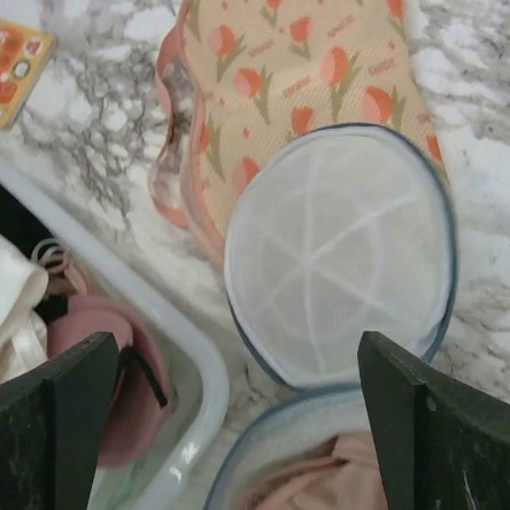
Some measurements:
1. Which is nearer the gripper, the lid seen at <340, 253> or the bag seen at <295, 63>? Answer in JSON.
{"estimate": "lid"}
